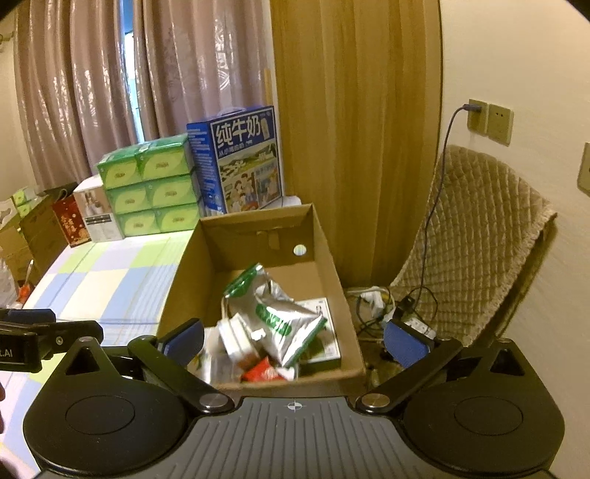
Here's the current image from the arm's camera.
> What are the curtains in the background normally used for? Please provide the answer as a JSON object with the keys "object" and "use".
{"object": "curtains", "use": "covering a window to block light and provide privacy"}
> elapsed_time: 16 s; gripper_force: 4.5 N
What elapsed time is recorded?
16 s
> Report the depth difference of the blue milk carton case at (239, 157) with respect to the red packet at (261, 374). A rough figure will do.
About 33 centimeters.
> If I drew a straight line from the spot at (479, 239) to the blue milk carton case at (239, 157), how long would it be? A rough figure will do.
About 61 centimeters.
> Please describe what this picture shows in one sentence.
The picture shows a two-fingered black gripper in front of an open cardboard box of assorted items, with stacked green packages and a blue carton on a checked table covering to the left and a quilted cover against the wall to the right.
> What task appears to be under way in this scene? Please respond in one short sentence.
A gripper appears to be positioned to pick items from, or place them into, an open cardboard box.
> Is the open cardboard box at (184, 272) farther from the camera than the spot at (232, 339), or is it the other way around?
The open cardboard box.
